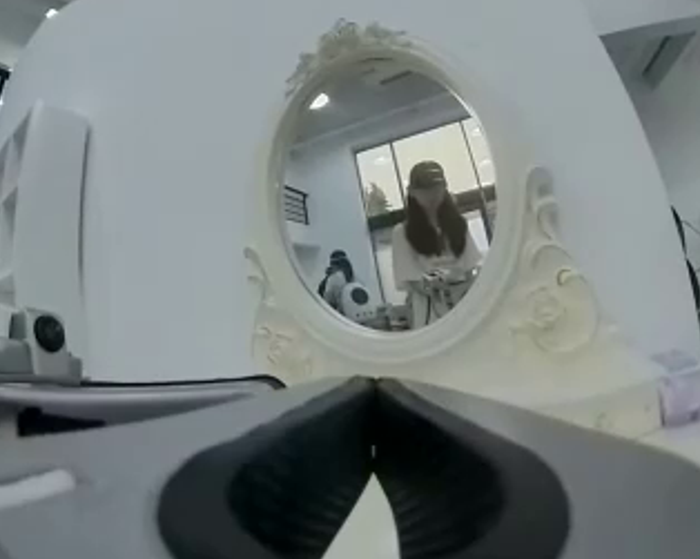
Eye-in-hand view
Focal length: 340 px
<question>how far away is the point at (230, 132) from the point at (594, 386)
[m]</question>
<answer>0.918 m</answer>
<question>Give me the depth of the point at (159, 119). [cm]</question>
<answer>93.1 cm</answer>
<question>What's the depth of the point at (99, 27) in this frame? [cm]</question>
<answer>120.9 cm</answer>
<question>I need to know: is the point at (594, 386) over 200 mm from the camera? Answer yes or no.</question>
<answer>yes</answer>
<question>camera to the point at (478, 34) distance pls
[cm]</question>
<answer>54.1 cm</answer>
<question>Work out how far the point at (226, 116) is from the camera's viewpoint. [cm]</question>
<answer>80.7 cm</answer>
